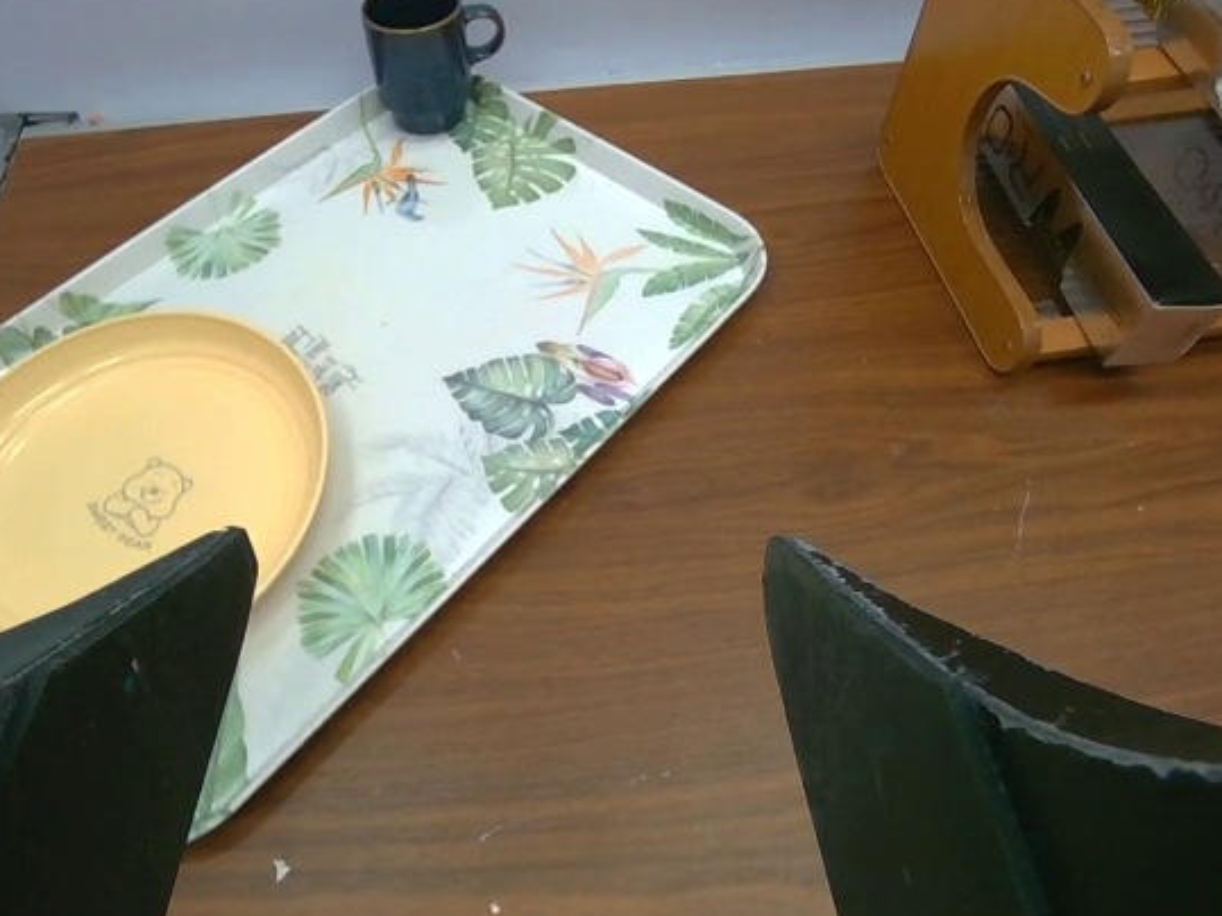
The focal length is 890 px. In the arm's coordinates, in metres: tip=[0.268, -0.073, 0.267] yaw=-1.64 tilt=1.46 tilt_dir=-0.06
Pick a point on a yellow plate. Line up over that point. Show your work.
Yellow plate: at (155, 429)
Where the gripper would land: (562, 835)
Offset right in the image ≈ -0.210 m
Offset up in the image ≈ 0.192 m
Image right, in the arm's axes = (cos(yaw), sin(yaw)) = (cos(-1.64), sin(-1.64)) = (-0.069, -0.998)
Image up, in the arm's axes = (-sin(yaw), cos(yaw)) = (0.998, -0.069)
Move = offset right * image right + offset up * image up = -0.210 * (-0.069, -0.998) + 0.192 * (0.998, -0.069) = (0.206, 0.196) m
Target = tip + move = (0.268, -0.073) + (0.206, 0.196) = (0.474, 0.123) m
Distance to move = sqrt(0.206^2 + 0.196^2) = 0.284 m
Lined up already (within 0.02 m)? 0.284 >= 0.02, so no
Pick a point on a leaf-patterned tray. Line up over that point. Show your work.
Leaf-patterned tray: at (486, 289)
Where the gripper would land: (562, 835)
Offset right in the image ≈ -0.041 m
Offset up in the image ≈ 0.289 m
Image right, in the arm's axes = (cos(yaw), sin(yaw)) = (cos(-1.64), sin(-1.64)) = (-0.069, -0.998)
Image up, in the arm's axes = (-sin(yaw), cos(yaw)) = (0.998, -0.069)
Move = offset right * image right + offset up * image up = -0.041 * (-0.069, -0.998) + 0.289 * (0.998, -0.069) = (0.291, 0.021) m
Target = tip + move = (0.268, -0.073) + (0.291, 0.021) = (0.559, -0.052) m
Distance to move = sqrt(0.291^2 + 0.021^2) = 0.292 m
Lined up already (within 0.02 m)? 0.292 >= 0.02, so no
